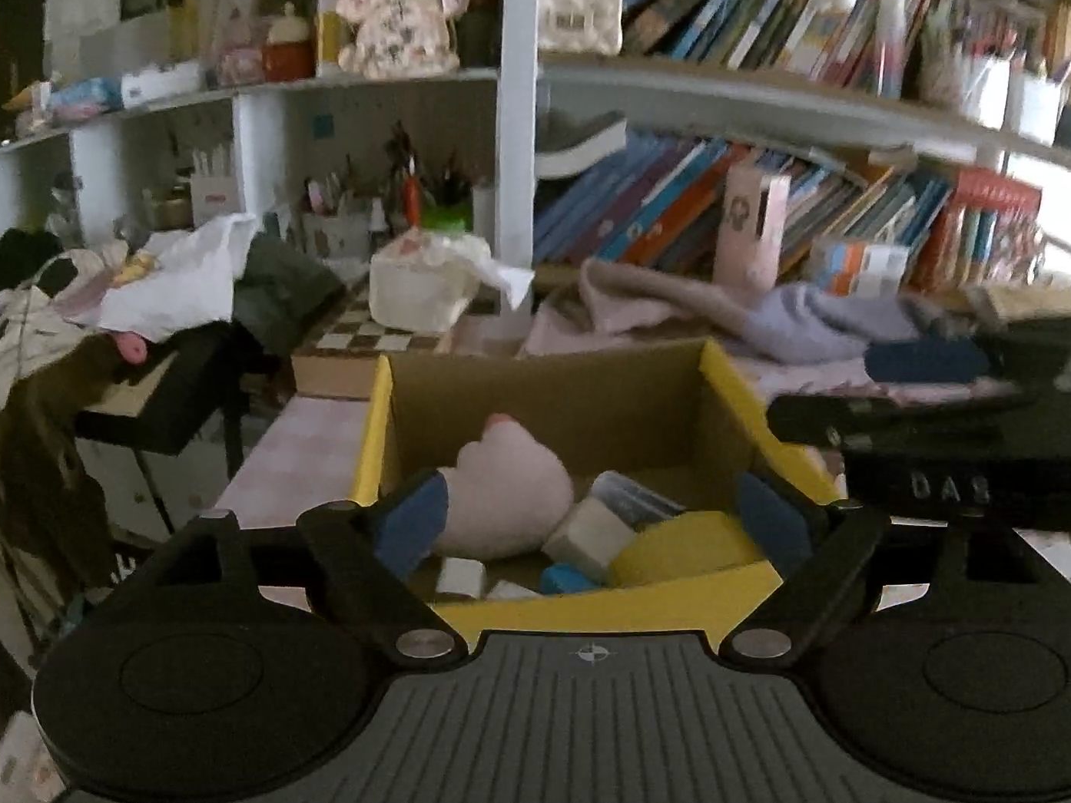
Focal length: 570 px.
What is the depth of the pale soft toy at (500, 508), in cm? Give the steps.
Actual size ~ 7.4 cm
Opposite edges: (453, 467), (542, 544)
Size in pixels = sqrt((542 - 453)**2 + (544 - 467)**2) = 118 px
Distance = focal length * actual size / size in pixels = 570 * 7.4 / 118 = 35.7 cm
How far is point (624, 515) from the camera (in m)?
0.375
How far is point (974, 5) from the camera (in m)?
0.638
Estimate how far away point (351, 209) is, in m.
0.815
